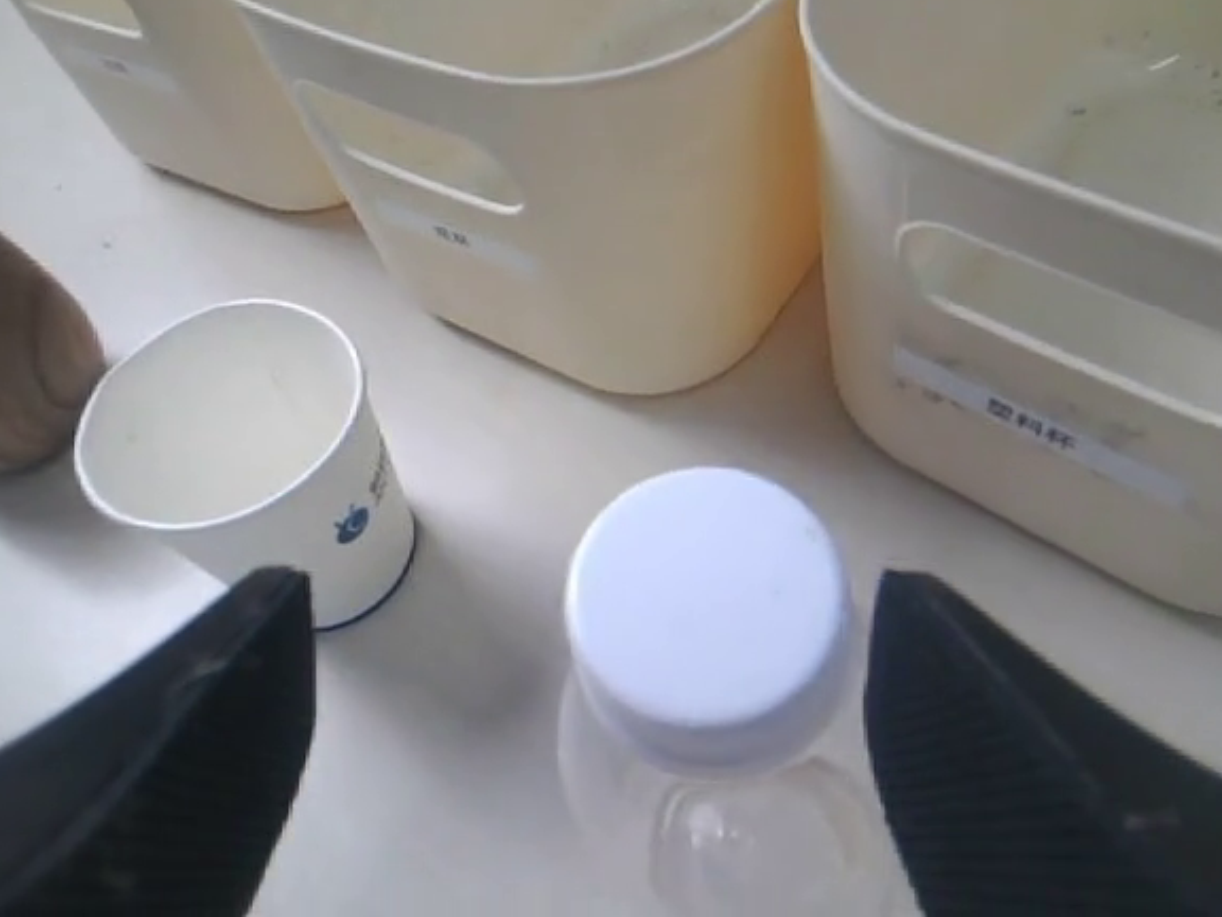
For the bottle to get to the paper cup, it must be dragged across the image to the left.
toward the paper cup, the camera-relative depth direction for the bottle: farther
